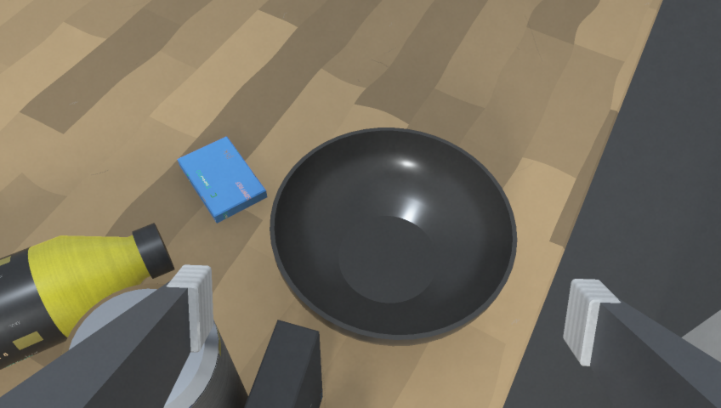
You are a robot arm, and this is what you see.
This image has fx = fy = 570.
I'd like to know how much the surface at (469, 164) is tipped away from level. 84°
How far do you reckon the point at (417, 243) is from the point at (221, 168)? 141 mm
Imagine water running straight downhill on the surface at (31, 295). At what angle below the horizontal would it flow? 28°
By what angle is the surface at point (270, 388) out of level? 0°
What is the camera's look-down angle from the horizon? 56°
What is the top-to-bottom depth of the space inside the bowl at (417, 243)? 44 mm
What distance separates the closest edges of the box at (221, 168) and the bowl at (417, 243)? 32 mm
